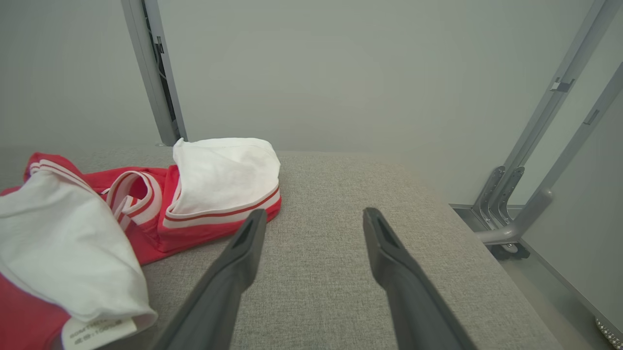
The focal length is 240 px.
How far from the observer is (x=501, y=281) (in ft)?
0.76

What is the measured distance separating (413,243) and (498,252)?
0.67 metres

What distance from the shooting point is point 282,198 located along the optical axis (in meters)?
0.28

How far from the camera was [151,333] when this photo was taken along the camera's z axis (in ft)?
0.51

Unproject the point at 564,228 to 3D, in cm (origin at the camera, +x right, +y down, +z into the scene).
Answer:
(62.7, 8.6, 57.2)

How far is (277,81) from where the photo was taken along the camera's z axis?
0.58 meters

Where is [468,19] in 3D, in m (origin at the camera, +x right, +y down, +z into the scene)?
(0.343, -0.383, 0.511)

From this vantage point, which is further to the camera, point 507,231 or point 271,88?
point 507,231

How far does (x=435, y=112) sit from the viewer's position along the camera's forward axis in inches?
25.00

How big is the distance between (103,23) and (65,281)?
2.094ft

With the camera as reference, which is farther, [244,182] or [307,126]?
[307,126]

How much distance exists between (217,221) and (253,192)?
0.140 ft

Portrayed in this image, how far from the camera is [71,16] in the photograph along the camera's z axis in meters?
0.47

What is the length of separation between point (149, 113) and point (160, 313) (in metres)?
0.61

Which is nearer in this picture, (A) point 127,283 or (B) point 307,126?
(A) point 127,283

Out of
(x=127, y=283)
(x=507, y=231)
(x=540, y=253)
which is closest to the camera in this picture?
(x=127, y=283)

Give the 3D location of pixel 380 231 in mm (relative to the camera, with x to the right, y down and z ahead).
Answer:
(26, 14, 89)

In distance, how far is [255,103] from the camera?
0.61 meters

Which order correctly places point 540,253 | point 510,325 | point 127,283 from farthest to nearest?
point 540,253
point 510,325
point 127,283

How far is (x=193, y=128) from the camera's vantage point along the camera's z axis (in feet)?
2.12

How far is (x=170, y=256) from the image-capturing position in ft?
0.66

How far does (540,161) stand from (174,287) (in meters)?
0.99

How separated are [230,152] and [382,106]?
1.630ft
